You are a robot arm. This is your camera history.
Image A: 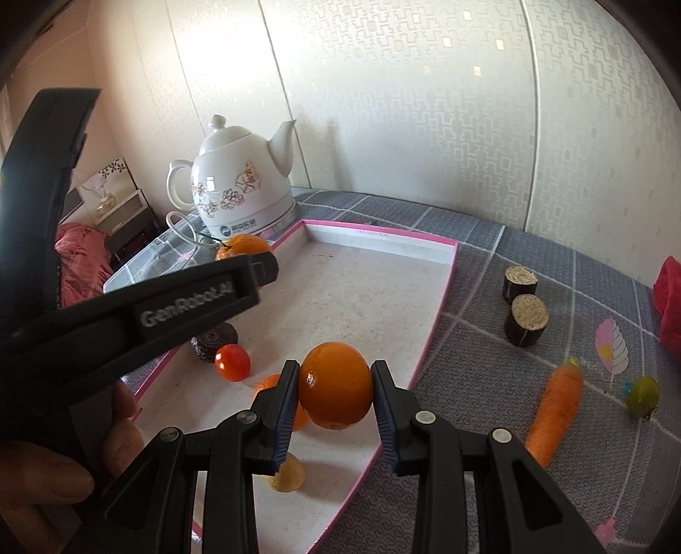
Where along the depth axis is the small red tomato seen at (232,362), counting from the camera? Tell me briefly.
Approximately 18.4 centimeters.
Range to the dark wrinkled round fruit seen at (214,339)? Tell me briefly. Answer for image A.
Looks like 20.4 centimeters.
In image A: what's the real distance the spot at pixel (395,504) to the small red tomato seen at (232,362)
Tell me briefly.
approx 15.0 centimeters
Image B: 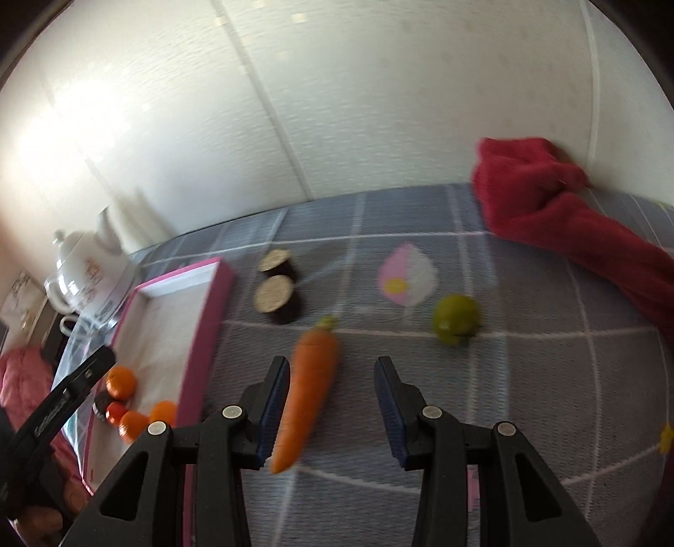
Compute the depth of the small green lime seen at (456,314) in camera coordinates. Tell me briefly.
14.5 centimeters.
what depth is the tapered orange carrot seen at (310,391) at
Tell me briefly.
About 15.3 centimeters.
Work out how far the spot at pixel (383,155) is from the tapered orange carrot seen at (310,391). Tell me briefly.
25.6 centimeters
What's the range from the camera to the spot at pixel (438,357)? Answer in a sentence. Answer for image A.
It's about 17.8 centimeters away.
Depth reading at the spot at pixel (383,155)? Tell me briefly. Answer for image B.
Approximately 26.1 centimeters.
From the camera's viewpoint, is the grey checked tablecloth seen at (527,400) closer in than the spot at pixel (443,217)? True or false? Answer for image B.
true
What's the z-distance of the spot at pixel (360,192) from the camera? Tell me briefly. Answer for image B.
About 30.3 centimeters.
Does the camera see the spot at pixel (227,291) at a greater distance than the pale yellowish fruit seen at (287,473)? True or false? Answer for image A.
false
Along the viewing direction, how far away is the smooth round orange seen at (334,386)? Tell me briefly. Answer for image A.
9.9 centimeters or so.
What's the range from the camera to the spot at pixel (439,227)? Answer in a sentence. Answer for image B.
The depth is 22.9 centimeters.
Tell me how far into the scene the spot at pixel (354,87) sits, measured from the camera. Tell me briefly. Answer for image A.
Around 28.1 centimeters.
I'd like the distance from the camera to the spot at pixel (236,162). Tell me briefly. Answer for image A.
Depth: 29.2 centimeters.
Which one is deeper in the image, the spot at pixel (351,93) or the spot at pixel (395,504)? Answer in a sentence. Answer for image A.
The spot at pixel (351,93) is the more distant one.
